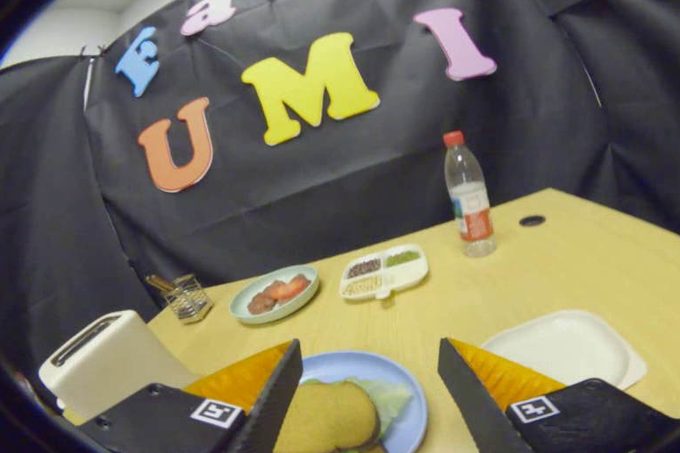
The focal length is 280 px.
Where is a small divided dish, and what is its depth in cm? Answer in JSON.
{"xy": [371, 278], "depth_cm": 48.5}
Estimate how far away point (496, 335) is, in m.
0.243
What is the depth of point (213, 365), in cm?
33.7
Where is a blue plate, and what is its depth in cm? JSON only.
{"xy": [332, 365], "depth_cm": 27.3}
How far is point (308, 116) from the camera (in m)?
0.754
